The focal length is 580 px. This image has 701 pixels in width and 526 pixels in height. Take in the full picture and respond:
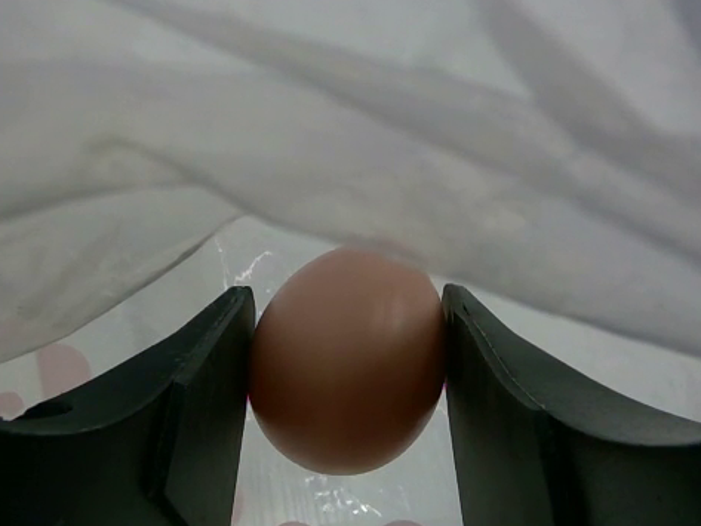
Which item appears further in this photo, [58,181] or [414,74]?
[414,74]

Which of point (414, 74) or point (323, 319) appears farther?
point (414, 74)

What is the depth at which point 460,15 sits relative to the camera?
46.1cm

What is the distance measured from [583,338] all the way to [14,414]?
0.406m

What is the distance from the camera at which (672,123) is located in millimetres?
536

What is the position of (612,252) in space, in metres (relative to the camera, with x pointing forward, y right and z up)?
(0.456, 0.206, 0.008)

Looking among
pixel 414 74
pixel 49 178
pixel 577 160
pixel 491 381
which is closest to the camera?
pixel 491 381

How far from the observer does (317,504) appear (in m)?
0.316

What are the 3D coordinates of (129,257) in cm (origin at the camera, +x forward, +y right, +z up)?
(30.9, -11.9, 0.3)

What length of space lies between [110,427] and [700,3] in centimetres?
74.4

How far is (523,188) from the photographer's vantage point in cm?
43.6

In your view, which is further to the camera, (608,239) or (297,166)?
(608,239)

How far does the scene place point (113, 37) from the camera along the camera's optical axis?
0.336 metres

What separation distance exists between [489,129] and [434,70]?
6.2cm

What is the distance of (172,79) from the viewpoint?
1.133 feet

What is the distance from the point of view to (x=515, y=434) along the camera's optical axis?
0.298ft

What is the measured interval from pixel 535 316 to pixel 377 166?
152 mm

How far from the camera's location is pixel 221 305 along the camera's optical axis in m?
0.135

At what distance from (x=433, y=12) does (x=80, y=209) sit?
307mm

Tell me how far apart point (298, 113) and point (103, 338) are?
183mm

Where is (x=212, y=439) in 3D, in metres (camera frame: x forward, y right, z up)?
(0.113, -0.026, -0.034)

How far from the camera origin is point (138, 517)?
0.085m

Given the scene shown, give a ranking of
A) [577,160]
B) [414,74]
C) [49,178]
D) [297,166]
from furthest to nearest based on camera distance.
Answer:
[577,160] > [414,74] > [297,166] > [49,178]
